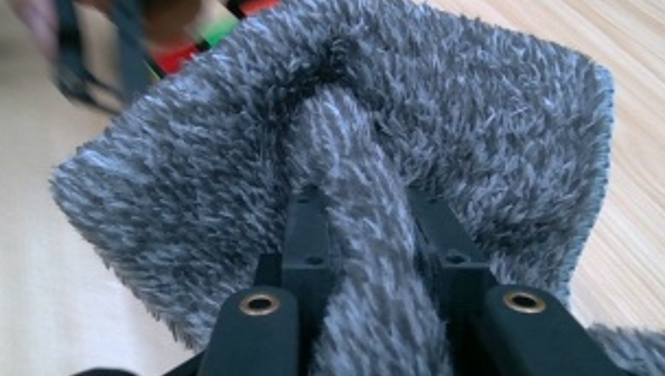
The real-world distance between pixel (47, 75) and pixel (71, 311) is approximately 159 millimeters.
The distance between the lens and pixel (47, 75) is 280 millimeters.
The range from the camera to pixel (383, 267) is 77 millimeters.
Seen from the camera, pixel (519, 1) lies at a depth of 345 millimeters.
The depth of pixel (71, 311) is 192 millimeters.
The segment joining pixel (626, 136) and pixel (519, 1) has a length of 137 millimeters.
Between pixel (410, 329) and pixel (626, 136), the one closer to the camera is pixel (410, 329).
